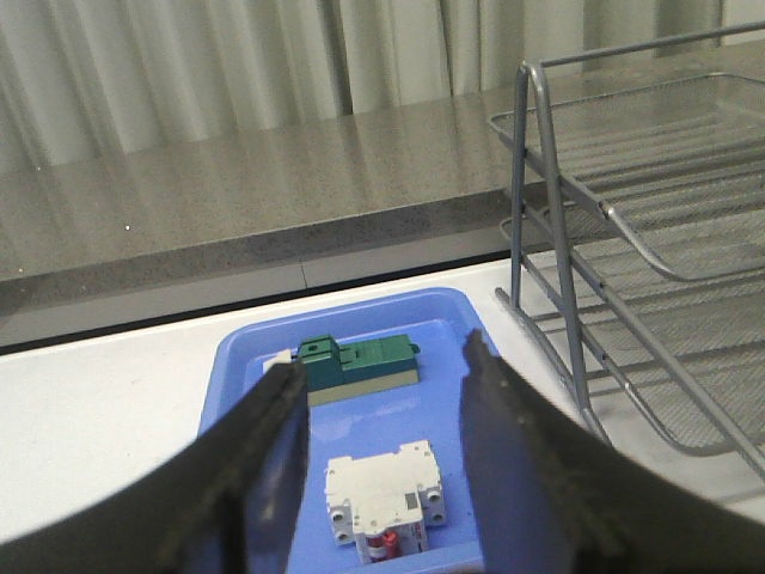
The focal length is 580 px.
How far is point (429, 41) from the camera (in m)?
1.127
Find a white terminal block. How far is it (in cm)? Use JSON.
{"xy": [389, 493], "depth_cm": 38.4}
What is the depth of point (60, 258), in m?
0.706
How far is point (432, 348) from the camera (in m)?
0.584
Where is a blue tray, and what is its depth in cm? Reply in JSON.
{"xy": [367, 425], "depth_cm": 49.8}
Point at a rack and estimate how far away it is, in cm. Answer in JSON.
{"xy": [652, 170], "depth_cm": 49.2}
